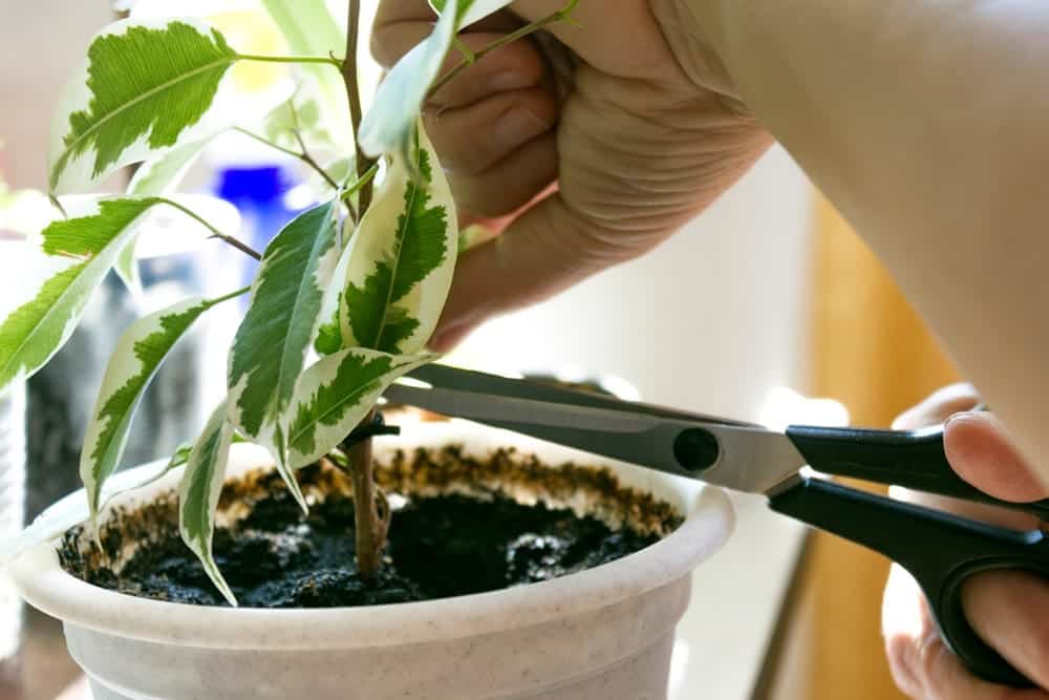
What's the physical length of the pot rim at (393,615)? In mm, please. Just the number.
129

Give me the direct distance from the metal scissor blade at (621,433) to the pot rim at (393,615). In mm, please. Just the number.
88

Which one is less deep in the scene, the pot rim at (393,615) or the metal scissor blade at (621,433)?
pot rim

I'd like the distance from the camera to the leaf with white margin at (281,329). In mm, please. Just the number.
305

